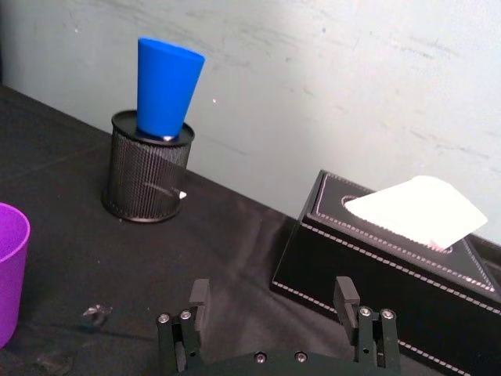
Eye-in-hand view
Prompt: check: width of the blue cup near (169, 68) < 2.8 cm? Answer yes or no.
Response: No

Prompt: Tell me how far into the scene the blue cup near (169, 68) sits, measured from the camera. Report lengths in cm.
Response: About 26.9 cm from the camera.

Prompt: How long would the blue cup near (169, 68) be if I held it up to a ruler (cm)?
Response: 9.5 cm.

